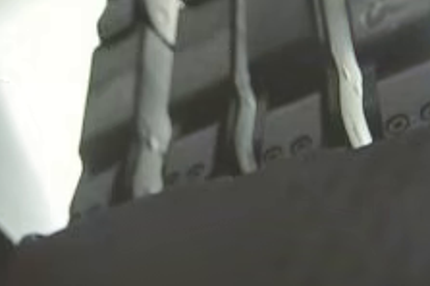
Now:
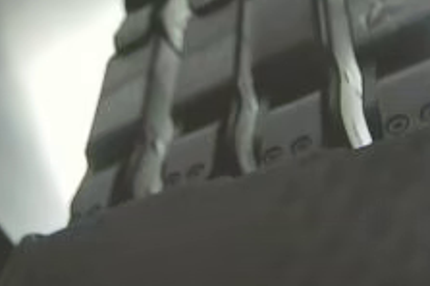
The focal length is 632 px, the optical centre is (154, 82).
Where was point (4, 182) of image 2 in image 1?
out of view
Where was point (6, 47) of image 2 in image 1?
out of view
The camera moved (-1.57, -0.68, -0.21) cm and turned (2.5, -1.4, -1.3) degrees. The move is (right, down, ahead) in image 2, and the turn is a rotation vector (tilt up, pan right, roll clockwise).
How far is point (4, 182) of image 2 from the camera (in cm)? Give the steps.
In image 1: out of view, so can't triangulate
Estimated depth: about 63.1 cm
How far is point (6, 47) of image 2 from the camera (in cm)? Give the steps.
In image 1: out of view, so can't triangulate
Estimated depth: about 59.1 cm
